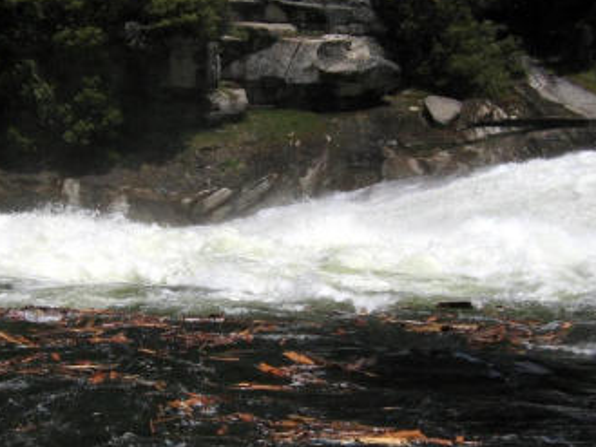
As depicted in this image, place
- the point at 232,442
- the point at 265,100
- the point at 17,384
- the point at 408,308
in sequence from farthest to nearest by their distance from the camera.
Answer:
1. the point at 265,100
2. the point at 408,308
3. the point at 17,384
4. the point at 232,442

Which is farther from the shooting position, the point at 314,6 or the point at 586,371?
the point at 314,6

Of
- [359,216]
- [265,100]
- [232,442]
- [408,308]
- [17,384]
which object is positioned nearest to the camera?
[232,442]

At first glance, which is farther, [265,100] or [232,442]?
[265,100]

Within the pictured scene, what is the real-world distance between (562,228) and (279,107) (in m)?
9.81

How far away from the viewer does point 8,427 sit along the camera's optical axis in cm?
706

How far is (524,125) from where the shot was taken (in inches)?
962

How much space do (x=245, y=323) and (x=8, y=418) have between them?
4.21m

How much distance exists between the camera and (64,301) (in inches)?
477

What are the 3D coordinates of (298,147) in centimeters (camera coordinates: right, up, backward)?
(-1, 178, -2291)

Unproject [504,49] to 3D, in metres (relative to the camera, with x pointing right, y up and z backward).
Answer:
(5.67, 4.79, -27.36)

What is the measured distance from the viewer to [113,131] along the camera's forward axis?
842 inches

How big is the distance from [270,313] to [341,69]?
528 inches

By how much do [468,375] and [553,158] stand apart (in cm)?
1522

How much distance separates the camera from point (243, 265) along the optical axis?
14.5 m

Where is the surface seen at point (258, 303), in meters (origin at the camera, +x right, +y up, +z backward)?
(-0.51, -1.01, -12.38)

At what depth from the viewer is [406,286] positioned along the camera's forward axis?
1375 cm

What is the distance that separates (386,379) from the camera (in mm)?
8789

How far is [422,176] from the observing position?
23069mm

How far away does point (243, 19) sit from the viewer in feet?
83.4

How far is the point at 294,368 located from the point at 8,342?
294 cm

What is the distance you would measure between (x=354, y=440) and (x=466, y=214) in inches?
457

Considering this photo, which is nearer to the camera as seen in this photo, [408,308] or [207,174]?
[408,308]
